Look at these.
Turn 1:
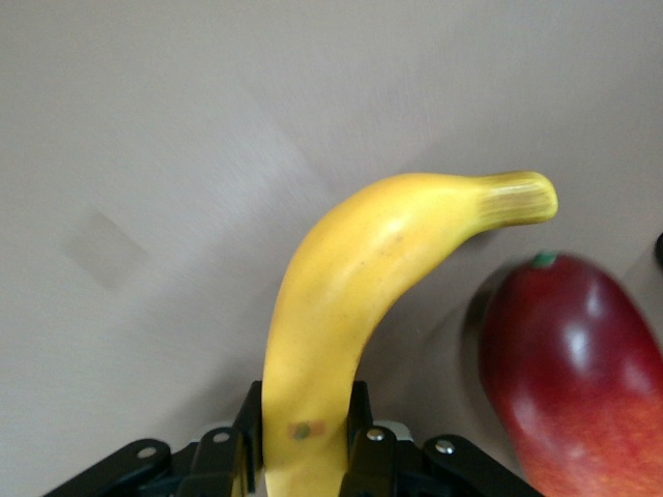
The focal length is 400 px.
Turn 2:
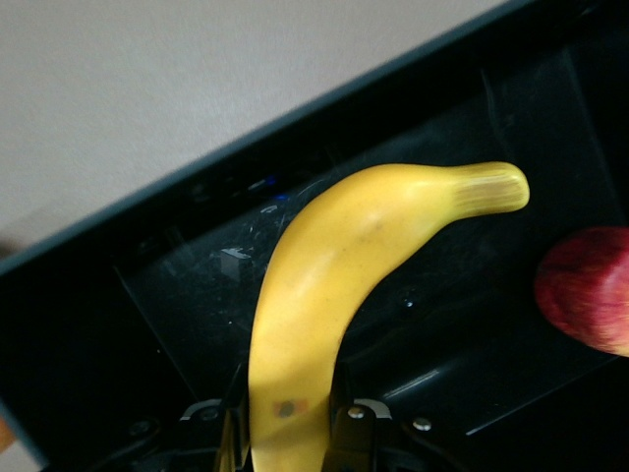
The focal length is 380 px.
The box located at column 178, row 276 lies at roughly 9 in from the camera.
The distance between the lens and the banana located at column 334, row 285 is 5 in.
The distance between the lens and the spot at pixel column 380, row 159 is 9 in.
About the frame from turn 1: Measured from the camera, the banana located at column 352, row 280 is 5 in away.
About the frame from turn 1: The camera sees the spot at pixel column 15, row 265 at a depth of 7 in.
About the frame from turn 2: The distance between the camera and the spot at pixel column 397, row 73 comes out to 6 in.
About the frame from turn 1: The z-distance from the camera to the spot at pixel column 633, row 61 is 7 in.
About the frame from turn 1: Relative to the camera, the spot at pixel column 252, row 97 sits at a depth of 7 in.
